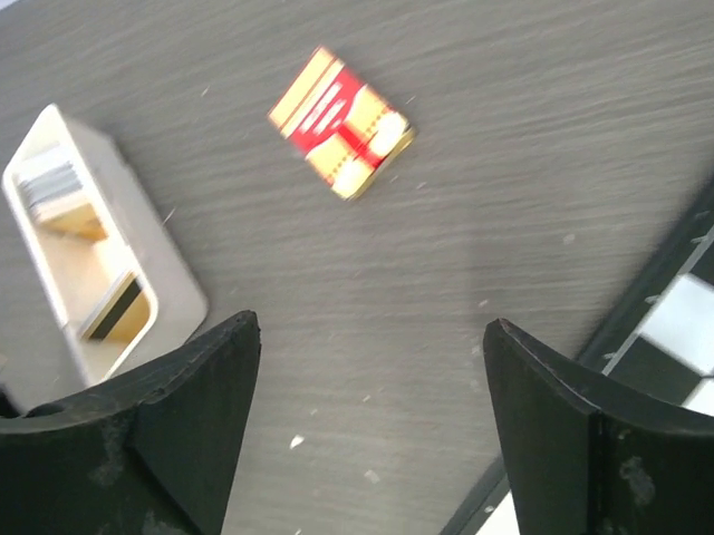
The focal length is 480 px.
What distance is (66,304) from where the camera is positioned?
0.423 metres

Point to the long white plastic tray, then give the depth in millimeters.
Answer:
(164,273), 395 millimeters

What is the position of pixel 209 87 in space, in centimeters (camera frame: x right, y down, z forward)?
(-13.6, -16.6, 45.1)

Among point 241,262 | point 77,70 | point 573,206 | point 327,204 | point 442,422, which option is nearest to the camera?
point 573,206

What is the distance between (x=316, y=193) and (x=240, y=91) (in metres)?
0.134

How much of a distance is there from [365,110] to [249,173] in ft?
0.415

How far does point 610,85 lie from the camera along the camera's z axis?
27.2 cm

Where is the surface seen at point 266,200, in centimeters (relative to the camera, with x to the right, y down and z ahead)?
(-7.4, -5.5, 39.8)

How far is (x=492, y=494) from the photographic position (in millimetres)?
260

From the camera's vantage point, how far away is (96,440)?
65 mm

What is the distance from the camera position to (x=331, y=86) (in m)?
0.353

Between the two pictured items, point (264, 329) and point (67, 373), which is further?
point (67, 373)

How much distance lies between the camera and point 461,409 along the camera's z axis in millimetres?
295

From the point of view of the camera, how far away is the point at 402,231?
0.330m

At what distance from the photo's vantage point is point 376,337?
0.331m

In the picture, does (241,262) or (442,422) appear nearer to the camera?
(442,422)

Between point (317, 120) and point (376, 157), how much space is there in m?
0.060

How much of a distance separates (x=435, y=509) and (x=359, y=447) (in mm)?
63
